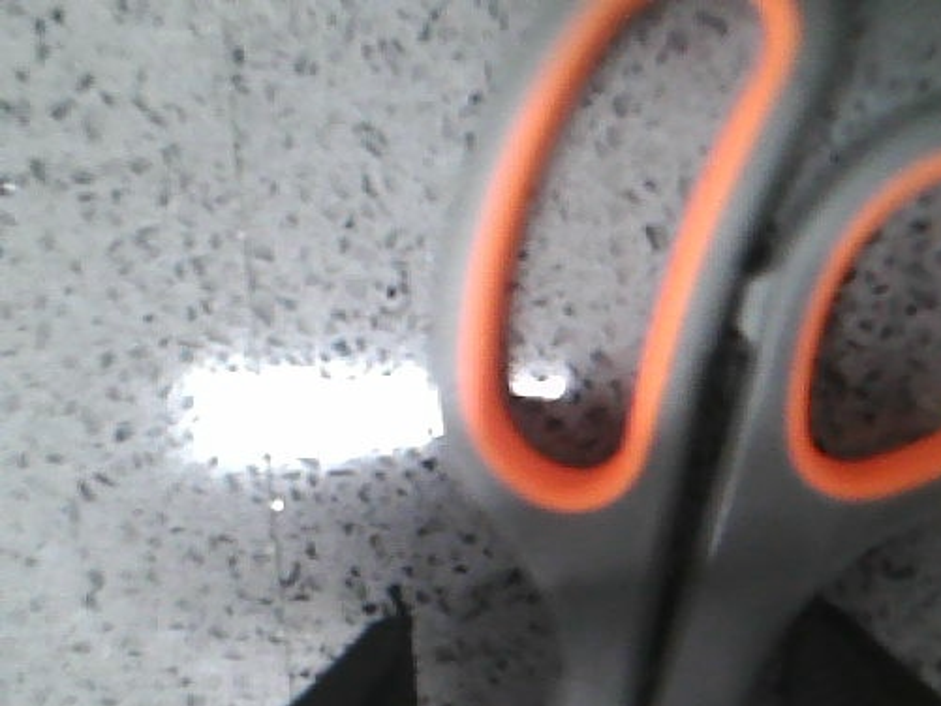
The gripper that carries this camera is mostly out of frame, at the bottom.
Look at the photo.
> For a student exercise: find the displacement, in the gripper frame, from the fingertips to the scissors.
0.3 in right; 0.1 in up; 0.2 in forward.
